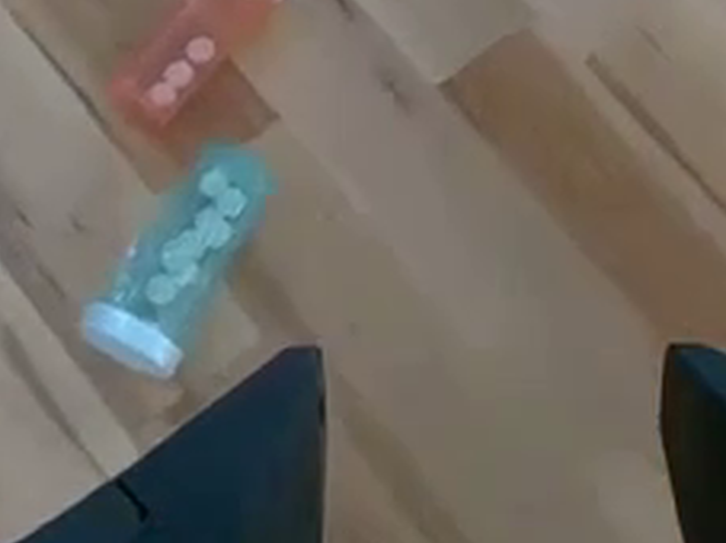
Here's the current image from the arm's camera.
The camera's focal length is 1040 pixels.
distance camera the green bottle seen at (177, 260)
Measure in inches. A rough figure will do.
11 inches.

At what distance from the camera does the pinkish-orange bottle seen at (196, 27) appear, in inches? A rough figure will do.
12 inches.

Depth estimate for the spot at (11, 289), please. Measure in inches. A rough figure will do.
11 inches.

